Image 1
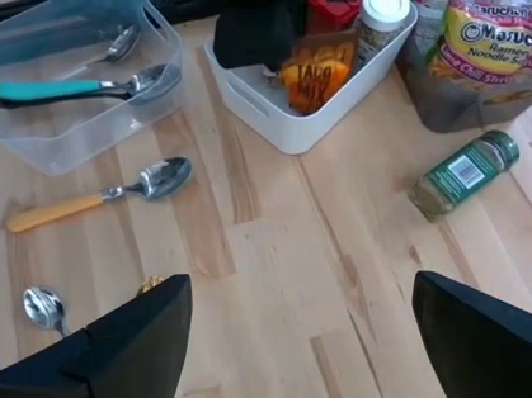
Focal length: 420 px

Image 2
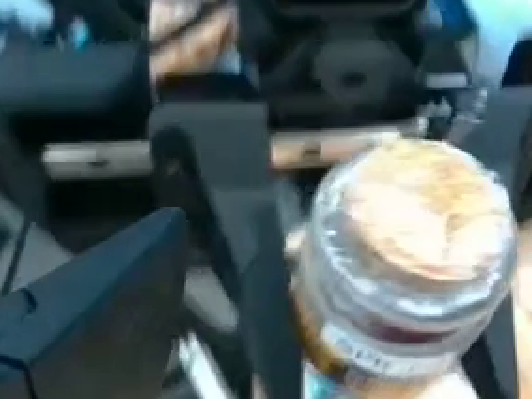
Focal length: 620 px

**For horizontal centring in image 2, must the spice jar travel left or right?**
left

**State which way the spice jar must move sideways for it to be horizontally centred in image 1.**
left

